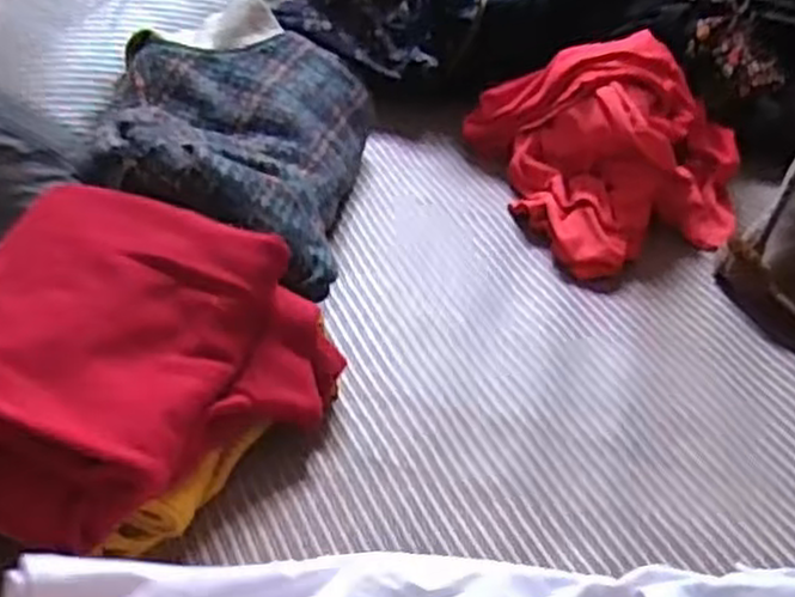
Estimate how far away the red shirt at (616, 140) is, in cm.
86.7
